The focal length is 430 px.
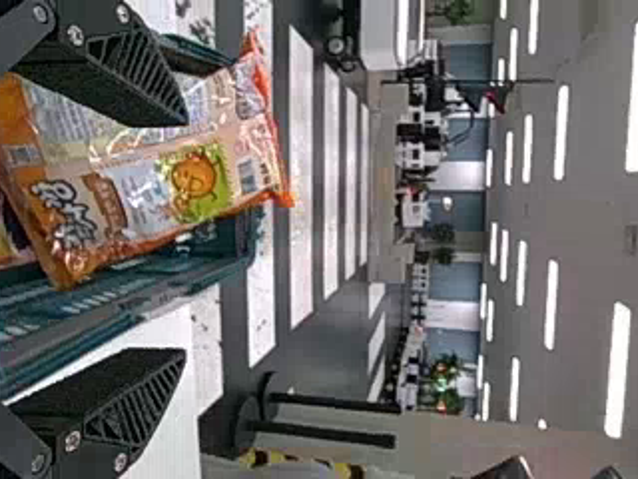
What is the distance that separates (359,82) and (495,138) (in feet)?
27.761

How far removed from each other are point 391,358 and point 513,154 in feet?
18.414

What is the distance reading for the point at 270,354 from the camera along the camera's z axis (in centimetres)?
294.5

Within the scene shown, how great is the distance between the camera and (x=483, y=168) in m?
14.200

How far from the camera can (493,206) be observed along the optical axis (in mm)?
12569

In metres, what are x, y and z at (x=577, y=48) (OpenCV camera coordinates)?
(3.207, -2.371, 5.143)

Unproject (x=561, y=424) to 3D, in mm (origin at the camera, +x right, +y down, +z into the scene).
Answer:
(3056, 2331, 5260)

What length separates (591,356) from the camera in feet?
14.240

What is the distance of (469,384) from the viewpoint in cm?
1366.5

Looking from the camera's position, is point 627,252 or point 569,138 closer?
point 627,252

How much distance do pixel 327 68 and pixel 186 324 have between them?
391.4cm

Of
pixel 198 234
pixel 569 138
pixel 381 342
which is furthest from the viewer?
pixel 381 342

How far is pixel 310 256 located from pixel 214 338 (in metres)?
1.638

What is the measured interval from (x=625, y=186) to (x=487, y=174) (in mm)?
10968

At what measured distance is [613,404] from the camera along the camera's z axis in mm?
3676

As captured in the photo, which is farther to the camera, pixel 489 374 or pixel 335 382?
pixel 489 374

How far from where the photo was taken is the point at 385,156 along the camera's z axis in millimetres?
7345

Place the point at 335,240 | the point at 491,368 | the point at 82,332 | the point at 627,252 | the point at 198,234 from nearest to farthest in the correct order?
1. the point at 82,332
2. the point at 198,234
3. the point at 627,252
4. the point at 335,240
5. the point at 491,368

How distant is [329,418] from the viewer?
313.8 cm

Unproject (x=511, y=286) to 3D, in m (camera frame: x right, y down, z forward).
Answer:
(4.225, 1.028, 9.250)

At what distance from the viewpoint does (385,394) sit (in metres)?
9.009

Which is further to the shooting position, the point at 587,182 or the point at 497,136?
the point at 497,136

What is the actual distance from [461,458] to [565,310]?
11.880 ft
